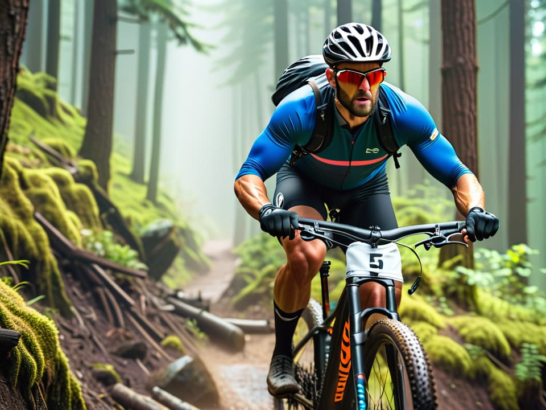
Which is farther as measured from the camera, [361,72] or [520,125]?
[520,125]

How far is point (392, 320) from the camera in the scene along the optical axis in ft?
7.85

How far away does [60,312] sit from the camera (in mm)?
6168

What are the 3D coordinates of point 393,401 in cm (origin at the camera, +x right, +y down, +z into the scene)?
(61, 99, 243)

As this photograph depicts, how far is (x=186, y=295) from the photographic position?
960cm

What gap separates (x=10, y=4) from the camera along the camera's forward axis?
489 centimetres

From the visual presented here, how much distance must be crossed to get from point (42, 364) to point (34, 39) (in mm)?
15126

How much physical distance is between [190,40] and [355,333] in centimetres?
1026

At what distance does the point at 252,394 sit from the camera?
268 inches

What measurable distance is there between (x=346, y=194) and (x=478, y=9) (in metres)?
31.7

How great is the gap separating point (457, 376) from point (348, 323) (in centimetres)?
380

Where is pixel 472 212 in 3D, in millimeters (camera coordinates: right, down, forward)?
(1046, 37, 2509)

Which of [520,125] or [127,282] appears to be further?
[520,125]

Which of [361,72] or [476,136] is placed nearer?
[361,72]

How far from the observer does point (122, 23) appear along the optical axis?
30.1 metres

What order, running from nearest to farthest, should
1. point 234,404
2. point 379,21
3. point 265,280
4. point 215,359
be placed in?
point 234,404
point 215,359
point 265,280
point 379,21

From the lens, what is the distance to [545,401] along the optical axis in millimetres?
5944

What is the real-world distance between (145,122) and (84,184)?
824 centimetres

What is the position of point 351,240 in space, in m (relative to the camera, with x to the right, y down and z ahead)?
(0.45, 0.20, 2.74)

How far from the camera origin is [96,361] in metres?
5.79

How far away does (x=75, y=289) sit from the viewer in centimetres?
706

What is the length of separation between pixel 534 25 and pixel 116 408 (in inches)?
991

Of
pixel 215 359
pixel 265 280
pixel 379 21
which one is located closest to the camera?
pixel 215 359
